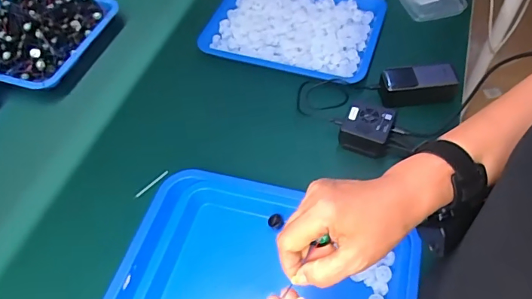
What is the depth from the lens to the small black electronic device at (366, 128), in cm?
69.5
